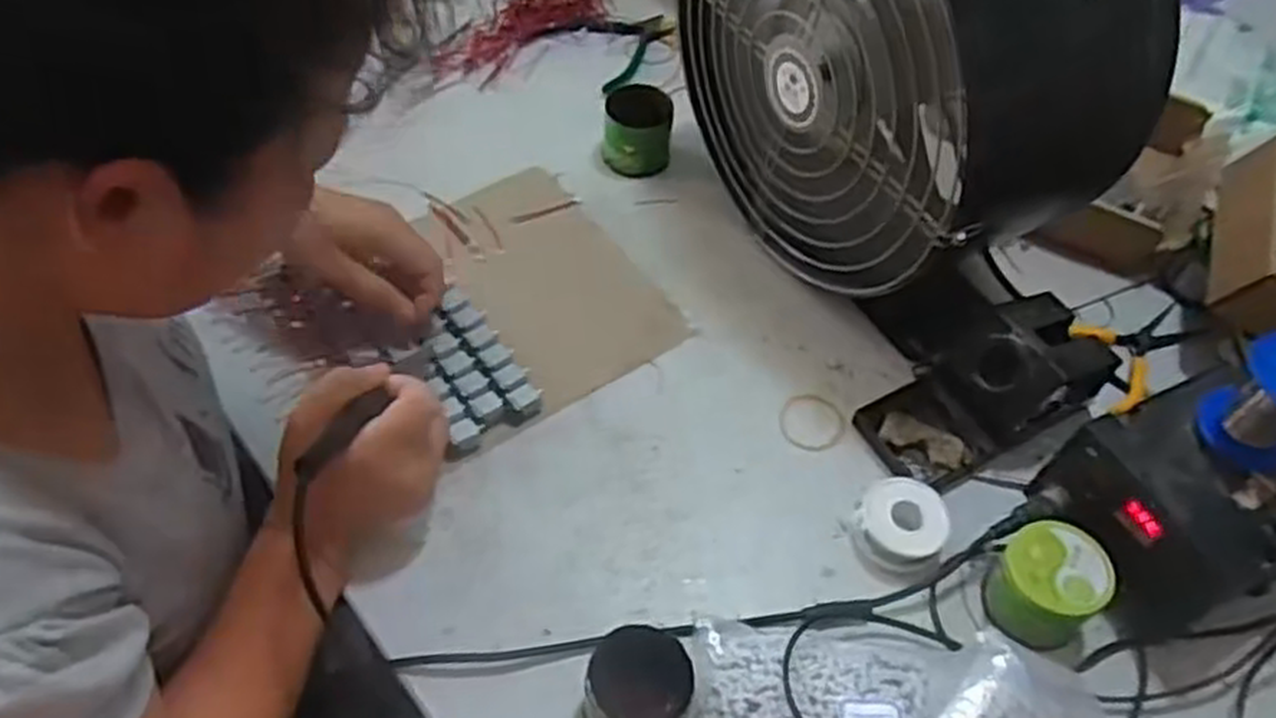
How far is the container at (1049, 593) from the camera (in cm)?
54.4
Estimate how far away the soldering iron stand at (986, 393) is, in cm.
62.0
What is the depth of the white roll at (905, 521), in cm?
57.7
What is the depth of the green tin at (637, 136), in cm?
76.1
